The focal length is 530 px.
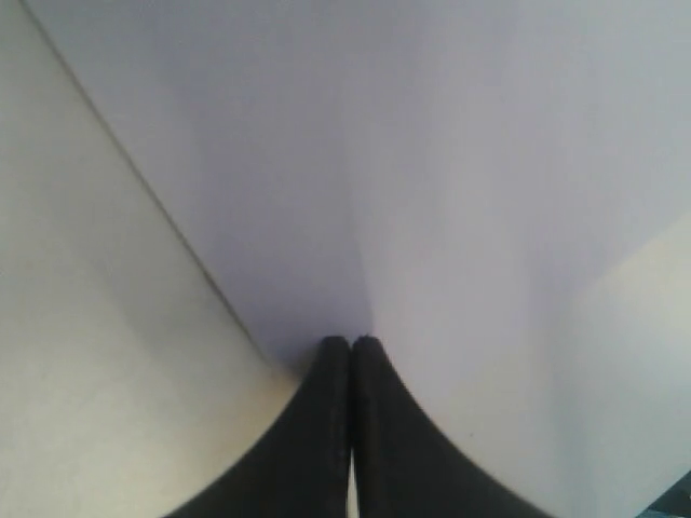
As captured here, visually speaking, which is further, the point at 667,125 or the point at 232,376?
the point at 667,125

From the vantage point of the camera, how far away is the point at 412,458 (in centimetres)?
7.2

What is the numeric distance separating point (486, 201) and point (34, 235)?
0.097 metres

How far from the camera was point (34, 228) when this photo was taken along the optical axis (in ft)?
0.289

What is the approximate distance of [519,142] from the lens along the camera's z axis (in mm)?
130

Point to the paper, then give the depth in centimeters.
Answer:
(464,183), 12.6 centimeters

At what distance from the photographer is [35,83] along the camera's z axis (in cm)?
8.1

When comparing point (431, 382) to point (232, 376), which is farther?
point (431, 382)

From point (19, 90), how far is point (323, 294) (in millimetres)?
68

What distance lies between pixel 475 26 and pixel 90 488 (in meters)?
0.124

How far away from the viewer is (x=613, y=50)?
0.133 metres

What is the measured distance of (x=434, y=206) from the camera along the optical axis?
0.125 meters

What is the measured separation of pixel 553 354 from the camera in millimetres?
164

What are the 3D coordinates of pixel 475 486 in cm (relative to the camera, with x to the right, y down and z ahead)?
(1.6, 3.1, 6.6)

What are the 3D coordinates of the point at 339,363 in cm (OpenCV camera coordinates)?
(-0.1, 2.4, 10.1)

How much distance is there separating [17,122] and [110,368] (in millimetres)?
47

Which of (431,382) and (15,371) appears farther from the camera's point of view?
(431,382)

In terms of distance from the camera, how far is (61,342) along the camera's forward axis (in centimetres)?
9.6
